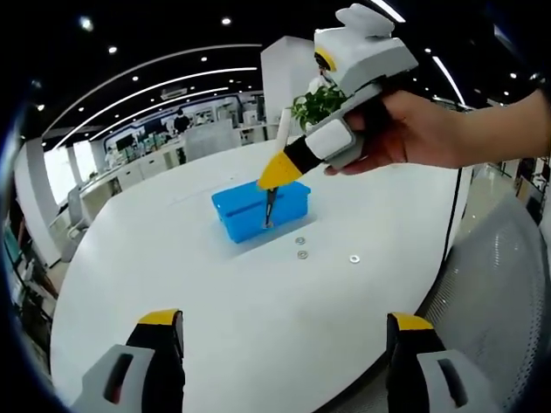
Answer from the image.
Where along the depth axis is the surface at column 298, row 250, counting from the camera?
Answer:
Approximately 28 cm
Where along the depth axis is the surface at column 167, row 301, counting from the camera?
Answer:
Approximately 21 cm
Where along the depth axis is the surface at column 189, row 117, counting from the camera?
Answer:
Approximately 425 cm
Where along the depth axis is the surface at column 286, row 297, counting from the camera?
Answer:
Approximately 21 cm
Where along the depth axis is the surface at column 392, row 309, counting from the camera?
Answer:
Approximately 16 cm
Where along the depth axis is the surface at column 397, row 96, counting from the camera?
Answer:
Approximately 10 cm
